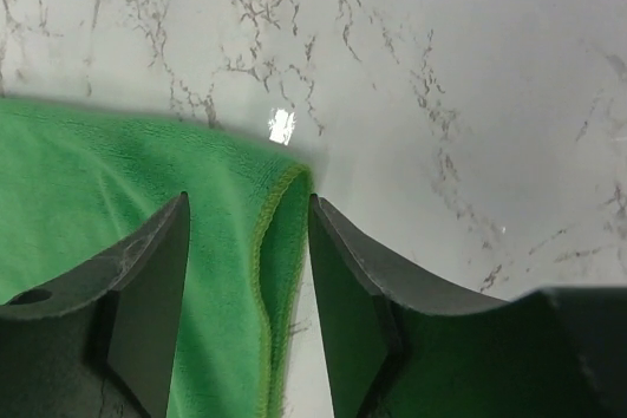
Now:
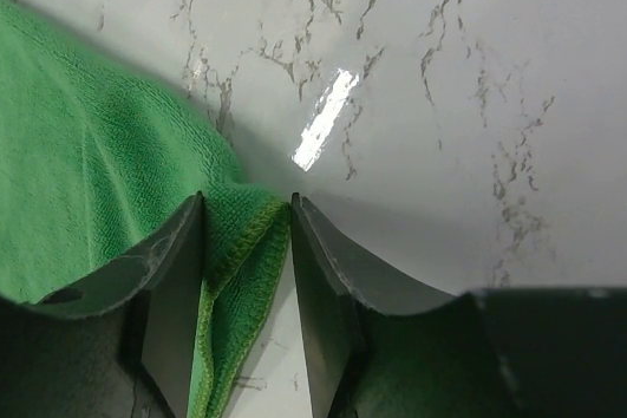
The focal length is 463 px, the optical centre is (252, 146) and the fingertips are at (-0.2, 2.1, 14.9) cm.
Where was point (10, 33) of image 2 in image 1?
[11, 121]
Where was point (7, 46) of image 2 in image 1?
[9, 134]
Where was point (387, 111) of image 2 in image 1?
[332, 77]
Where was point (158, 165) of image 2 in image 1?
[173, 179]
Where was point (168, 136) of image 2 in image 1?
[176, 153]
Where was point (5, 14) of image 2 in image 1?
[2, 108]
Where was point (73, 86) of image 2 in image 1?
[85, 141]
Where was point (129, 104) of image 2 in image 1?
[135, 139]
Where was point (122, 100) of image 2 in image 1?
[129, 138]
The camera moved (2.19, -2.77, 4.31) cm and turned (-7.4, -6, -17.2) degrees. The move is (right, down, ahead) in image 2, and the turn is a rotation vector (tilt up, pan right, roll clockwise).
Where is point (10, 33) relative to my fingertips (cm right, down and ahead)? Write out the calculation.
In image 1: (11, 121)
Lens distortion: small
Without the rotation = (11, 121) rotated by (7.4, 6, 17.2) degrees = (90, 2)
Parallax in x = 90 - 10 = 80 px
Pixels from centre = 90 - 252 = -162 px
Depth = (focal length * move right - pixels from centre * move ahead) / parallax = (463 * 2.19 - (-162) * 4.31) / 80 = (1013.97 - (-698.22)) / 80 = 1712.19 / 80 = 21.4 cm
Right of the camera = (x - centre x) * depth / focal length = (10 - 252) * 21.4 / 463 = -11.2 cm
Down from the camera = (y - centre y) * depth / focal length = (33 - 146) * 21.4 / 463 = -5.2 cm
Offset = (right, down, depth) - fingertips = (-11.2, -5.2, 21.4) - (-0.2, 2.1, 14.9) = (-11.0, -7.3, 6.5) cm
Between the fingers? no
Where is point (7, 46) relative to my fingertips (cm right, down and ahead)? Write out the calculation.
In image 1: (9, 134)
Lens distortion: small
Without the rotation = (9, 134) rotated by (7.4, 6, 17.2) degrees = (85, 14)
Parallax in x = 85 - 7 = 78 px
Pixels from centre = 85 - 252 = -167 px
Depth = (focal length * move right - pixels from centre * move ahead) / parallax = (463 * 2.19 - (-167) * 4.31) / 78 = (1013.97 - (-719.77)) / 78 = 1733.74 / 78 = 22.2 cm
Right of the camera ~ -11.9 cm
Down from the camera ~ -4.8 cm
Offset = (right, down, depth) - fingertips = (-11.9, -4.8, 22.2) - (-0.2, 2.1, 14.9) = (-11.7, -6.9, 7.3) cm
Between the fingers? no
